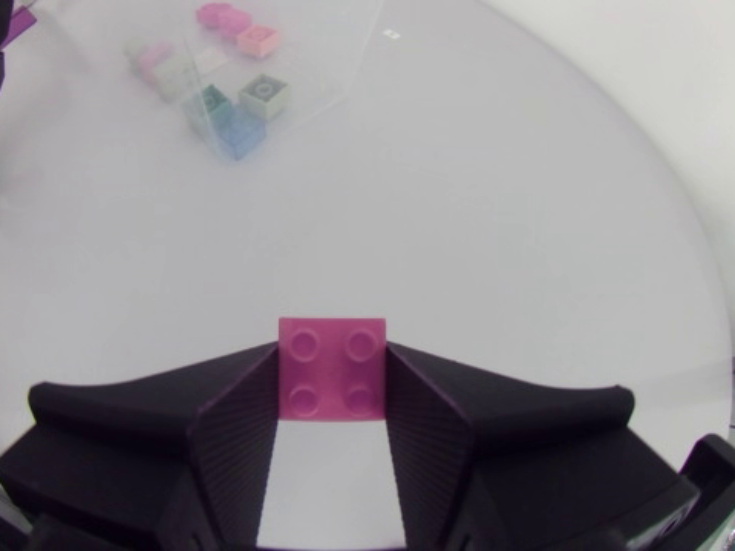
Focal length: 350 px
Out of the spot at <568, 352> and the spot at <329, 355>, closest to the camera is the spot at <329, 355>.
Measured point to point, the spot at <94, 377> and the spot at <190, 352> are 7.7cm apart.
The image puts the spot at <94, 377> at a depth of 17.4cm.
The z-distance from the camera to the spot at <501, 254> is 26.6cm.
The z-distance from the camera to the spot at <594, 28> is 35.6cm.
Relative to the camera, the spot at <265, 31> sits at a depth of 15.9cm.
